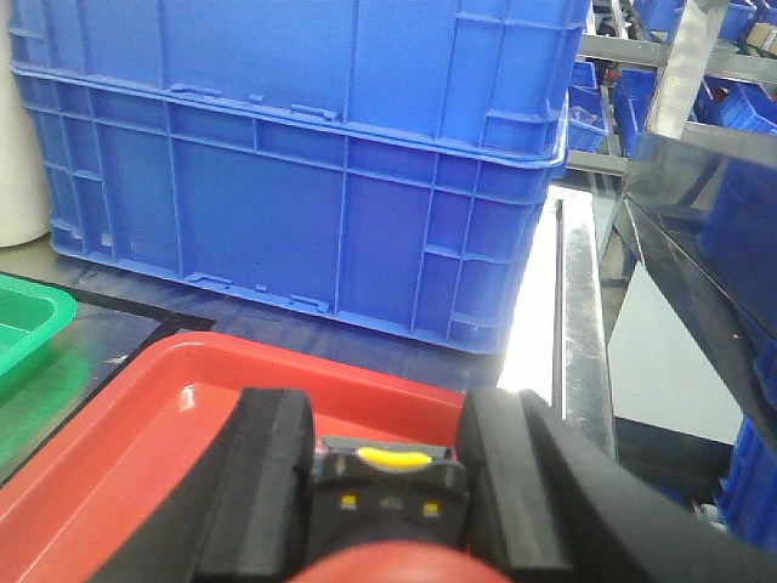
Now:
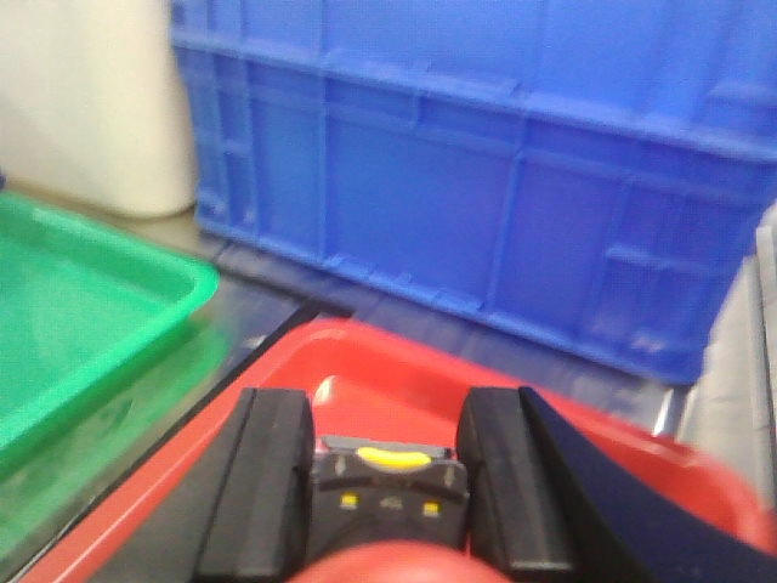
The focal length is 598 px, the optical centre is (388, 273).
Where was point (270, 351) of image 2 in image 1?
[132, 366]
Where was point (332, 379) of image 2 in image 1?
[193, 387]
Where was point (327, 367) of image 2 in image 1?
[188, 376]
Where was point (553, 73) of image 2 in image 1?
[365, 102]
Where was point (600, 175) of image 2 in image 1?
[413, 185]
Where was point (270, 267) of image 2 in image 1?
[130, 288]
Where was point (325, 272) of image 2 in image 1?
[186, 288]
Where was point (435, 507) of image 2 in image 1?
moved
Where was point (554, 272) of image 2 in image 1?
[388, 270]
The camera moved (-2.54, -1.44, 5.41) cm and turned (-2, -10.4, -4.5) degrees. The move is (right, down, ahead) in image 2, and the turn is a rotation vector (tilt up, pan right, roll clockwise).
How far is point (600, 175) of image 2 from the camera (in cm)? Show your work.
Match in image 1: (413, 185)
Lens distortion: small
With the camera's turn undone = (413, 185) rotated by (2, 10.4, 4.5) degrees = (532, 168)
Shift in x = 532 - 600 = -68 px
Pixels from centre = 532 - 388 = 144 px
Depth = (focal length * move right - pixels from centre * move ahead) / shift = (598 * (-2.54) - 144 * 5.41) / (-68) = (-1518.92 - 779.04) / (-68) = -2297.96 / (-68) = 33.8 cm
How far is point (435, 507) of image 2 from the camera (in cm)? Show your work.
Match in image 1: it moved, so can't triangulate
Estimated depth ~ 9.8 cm
